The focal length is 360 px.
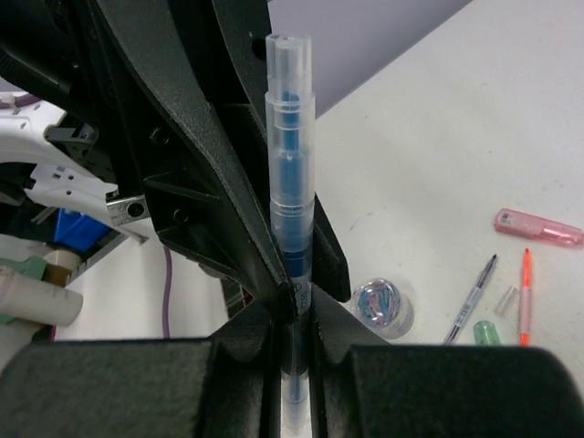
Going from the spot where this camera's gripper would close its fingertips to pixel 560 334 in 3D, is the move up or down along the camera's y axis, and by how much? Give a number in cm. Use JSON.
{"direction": "down", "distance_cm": 8.7}

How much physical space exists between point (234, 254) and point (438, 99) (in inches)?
21.15

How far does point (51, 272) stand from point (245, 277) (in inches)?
100.03

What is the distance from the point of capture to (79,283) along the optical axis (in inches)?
33.80

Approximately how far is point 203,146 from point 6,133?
29.5 centimetres

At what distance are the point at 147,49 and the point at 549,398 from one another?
0.11m

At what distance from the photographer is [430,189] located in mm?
486

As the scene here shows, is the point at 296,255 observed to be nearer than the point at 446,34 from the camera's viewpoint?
Yes

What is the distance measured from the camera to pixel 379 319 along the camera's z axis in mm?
389

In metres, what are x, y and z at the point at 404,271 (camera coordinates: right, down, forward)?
(0.133, 0.059, 0.451)

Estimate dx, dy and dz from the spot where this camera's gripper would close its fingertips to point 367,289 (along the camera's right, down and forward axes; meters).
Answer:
(0.079, 0.057, 0.262)

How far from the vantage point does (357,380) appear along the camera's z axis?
32mm

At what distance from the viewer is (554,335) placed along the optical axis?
341mm

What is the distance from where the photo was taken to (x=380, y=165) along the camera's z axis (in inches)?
21.65

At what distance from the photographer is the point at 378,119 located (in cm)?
59.8

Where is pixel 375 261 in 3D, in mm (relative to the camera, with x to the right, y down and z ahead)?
(102, 49, 479)

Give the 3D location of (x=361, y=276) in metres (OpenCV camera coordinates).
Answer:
(0.084, 0.069, 0.481)

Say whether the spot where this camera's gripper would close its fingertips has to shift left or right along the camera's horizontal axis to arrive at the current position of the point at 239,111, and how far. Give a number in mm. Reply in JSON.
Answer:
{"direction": "left", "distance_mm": 18}

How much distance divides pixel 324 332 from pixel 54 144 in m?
0.28

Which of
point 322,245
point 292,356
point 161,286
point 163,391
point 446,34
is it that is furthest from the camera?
point 161,286

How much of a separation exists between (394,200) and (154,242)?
20.53 inches

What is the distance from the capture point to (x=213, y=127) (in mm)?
100

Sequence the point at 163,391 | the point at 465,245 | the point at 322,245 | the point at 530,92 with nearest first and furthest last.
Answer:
the point at 163,391 → the point at 322,245 → the point at 465,245 → the point at 530,92

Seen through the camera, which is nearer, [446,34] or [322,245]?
[322,245]

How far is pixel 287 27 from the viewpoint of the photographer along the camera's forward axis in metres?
0.60

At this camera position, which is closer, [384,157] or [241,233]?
[241,233]

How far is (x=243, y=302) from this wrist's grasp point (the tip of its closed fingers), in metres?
0.43
